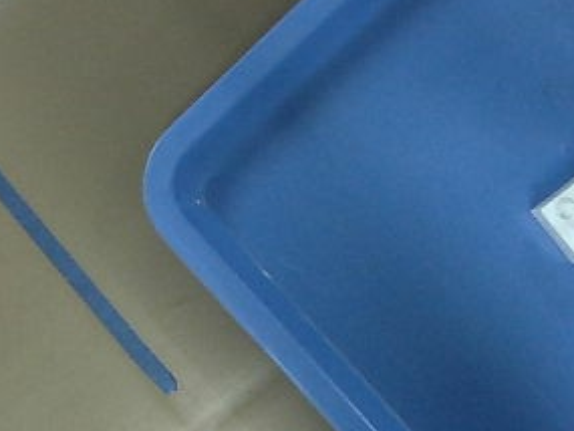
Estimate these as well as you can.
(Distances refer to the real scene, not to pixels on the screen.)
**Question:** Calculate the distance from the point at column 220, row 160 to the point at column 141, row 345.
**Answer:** I get 10.2 centimetres.

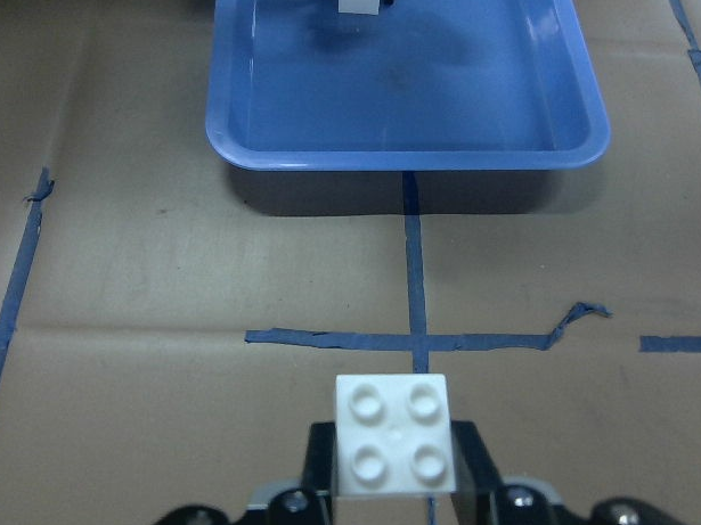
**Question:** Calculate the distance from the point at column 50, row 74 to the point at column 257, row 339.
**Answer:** I get 25.9 centimetres.

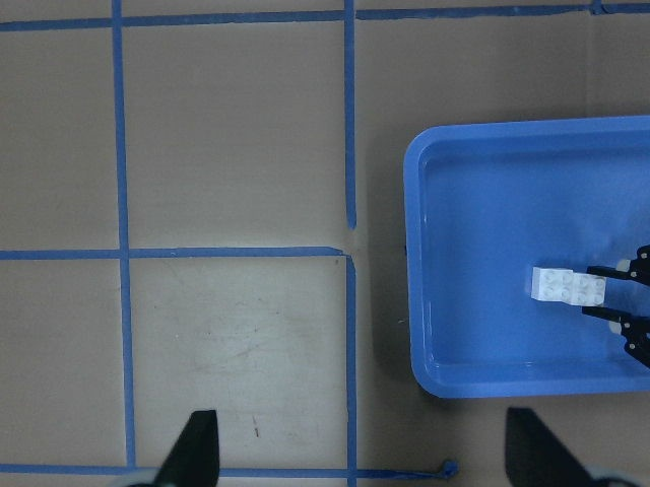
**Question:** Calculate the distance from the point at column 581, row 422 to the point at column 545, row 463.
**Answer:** I get 44.9 centimetres.

